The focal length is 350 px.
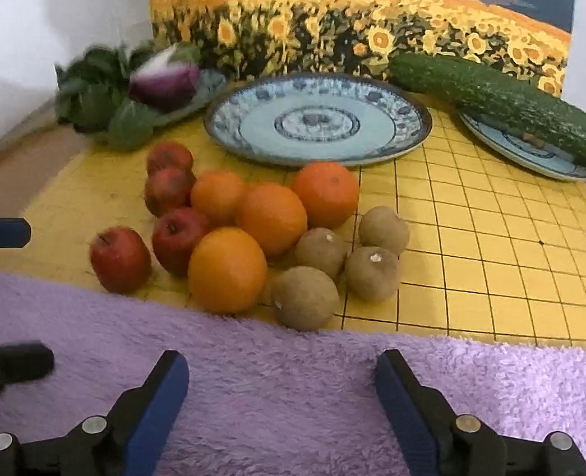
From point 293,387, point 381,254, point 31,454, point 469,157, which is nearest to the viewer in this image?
point 31,454

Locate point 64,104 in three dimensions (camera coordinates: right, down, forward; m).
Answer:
(-0.206, -0.127, 0.247)

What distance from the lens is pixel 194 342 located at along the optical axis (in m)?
0.133

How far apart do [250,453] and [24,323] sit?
140 mm

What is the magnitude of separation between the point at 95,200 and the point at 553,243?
31.3 centimetres

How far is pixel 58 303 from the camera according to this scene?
150 mm

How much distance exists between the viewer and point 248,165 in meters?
0.236

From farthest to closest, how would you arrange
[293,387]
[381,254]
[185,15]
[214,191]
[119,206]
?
1. [185,15]
2. [119,206]
3. [214,191]
4. [381,254]
5. [293,387]

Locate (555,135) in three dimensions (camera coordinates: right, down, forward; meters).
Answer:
(0.217, -0.090, 0.216)

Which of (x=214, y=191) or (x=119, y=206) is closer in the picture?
(x=214, y=191)

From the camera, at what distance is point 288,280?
0.438 feet

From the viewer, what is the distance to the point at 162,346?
0.433 feet

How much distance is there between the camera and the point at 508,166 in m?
0.232

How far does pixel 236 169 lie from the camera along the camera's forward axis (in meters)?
0.233

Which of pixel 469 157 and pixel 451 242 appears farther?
pixel 469 157

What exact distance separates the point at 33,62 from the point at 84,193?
0.313 m

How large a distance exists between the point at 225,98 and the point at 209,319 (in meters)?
0.217

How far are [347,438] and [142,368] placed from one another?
0.085 metres

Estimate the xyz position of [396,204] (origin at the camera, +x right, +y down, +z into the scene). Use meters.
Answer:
(0.062, -0.020, 0.199)

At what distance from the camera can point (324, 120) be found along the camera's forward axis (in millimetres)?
271

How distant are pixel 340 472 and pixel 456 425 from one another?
1.87 inches

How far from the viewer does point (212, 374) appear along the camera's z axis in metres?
0.122

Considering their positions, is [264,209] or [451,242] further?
[451,242]
